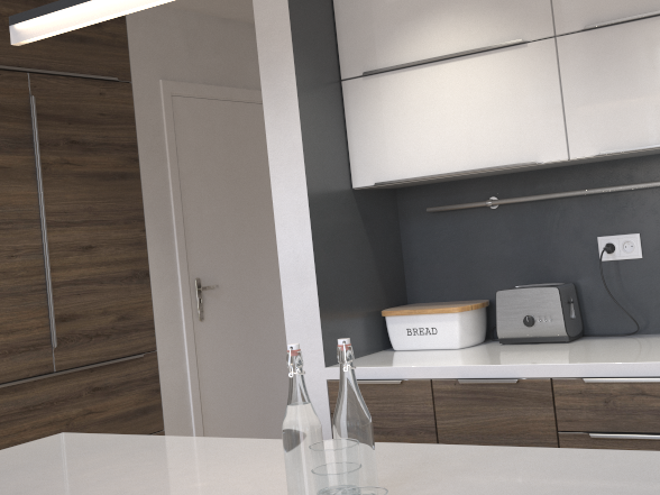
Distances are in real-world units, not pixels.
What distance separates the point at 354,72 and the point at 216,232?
1700 millimetres

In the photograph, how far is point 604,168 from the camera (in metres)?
3.41

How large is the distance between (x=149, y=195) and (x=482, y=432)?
7.26 feet

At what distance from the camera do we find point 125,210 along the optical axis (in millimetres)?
4527

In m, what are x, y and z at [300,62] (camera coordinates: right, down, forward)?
(-0.10, -0.64, 3.40)

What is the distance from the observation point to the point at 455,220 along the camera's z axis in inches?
147

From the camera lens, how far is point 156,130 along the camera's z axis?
4736 millimetres

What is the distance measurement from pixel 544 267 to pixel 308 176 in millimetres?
913

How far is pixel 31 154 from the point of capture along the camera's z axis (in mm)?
4114

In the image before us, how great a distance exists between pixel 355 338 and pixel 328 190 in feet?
1.75

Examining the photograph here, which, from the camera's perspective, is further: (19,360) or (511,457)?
(19,360)

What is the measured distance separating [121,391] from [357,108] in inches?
68.9

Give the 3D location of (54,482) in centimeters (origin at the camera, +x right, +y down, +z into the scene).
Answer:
(-56, 47, 205)

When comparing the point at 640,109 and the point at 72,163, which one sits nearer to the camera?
the point at 640,109

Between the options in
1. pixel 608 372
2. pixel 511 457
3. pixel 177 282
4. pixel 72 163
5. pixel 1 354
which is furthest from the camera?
pixel 177 282

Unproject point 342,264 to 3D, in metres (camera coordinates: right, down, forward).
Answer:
(0.05, 0.06, 3.52)

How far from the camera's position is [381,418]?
3271 millimetres

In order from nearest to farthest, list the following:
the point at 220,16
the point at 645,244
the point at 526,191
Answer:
the point at 645,244 < the point at 526,191 < the point at 220,16

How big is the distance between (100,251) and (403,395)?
177 cm

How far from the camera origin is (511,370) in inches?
118

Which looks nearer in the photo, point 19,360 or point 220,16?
point 19,360

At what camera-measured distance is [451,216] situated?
12.3ft

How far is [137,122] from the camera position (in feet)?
15.2
